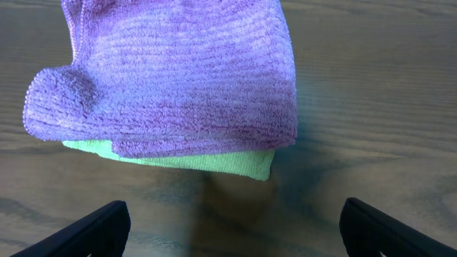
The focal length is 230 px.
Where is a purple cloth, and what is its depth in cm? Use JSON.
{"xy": [176, 81], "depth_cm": 15.5}
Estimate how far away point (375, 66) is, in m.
0.24
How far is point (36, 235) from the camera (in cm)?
17.8
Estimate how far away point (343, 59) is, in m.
0.25
